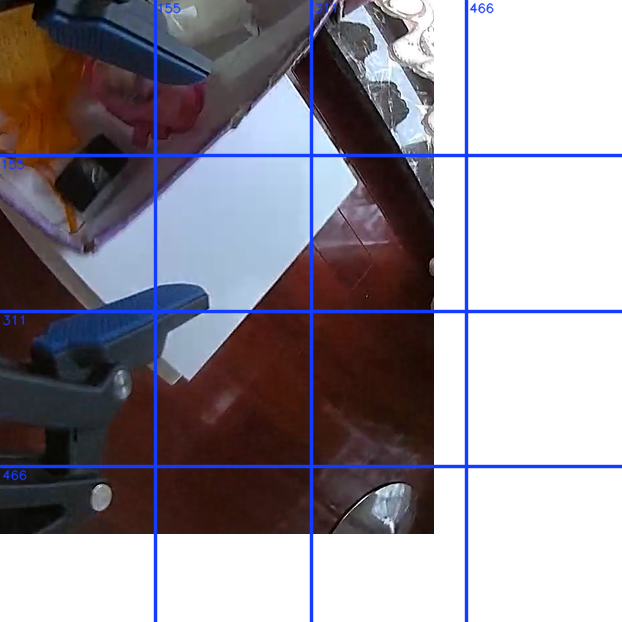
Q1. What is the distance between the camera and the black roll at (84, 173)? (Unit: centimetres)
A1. approx. 24.9 cm

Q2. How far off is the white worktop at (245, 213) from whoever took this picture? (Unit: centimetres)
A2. approx. 33.0 cm

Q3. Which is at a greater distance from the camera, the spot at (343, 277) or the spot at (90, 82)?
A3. the spot at (343, 277)

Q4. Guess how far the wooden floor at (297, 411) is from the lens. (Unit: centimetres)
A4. approx. 102.5 cm

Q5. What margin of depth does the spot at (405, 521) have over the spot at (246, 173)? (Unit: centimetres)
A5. approx. 92.8 cm

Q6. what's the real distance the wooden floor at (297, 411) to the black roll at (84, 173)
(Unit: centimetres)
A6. approx. 93.8 cm

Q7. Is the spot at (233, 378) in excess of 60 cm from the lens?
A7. yes

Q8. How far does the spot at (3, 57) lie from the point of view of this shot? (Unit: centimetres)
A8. approx. 21.7 cm

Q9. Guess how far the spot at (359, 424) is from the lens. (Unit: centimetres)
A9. approx. 112.7 cm

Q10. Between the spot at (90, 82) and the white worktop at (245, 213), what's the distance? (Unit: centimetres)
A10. approx. 16.0 cm

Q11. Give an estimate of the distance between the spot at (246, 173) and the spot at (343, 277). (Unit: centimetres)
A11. approx. 79.4 cm

